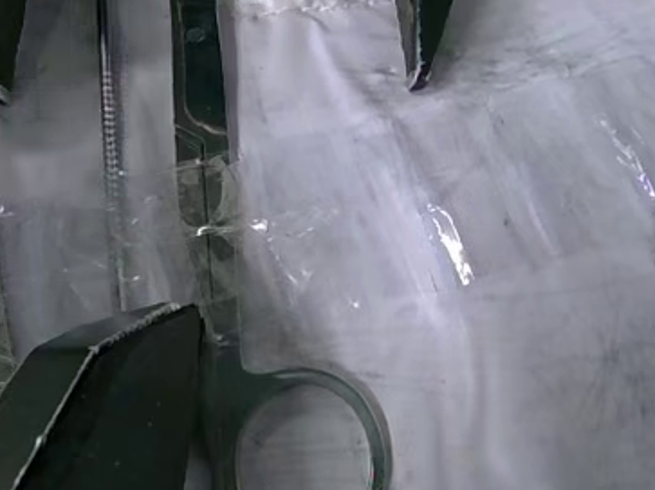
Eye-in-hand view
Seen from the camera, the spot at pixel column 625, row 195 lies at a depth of 122 mm.
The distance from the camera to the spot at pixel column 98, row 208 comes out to 119 mm.
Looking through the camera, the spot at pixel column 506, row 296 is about 113 mm away.
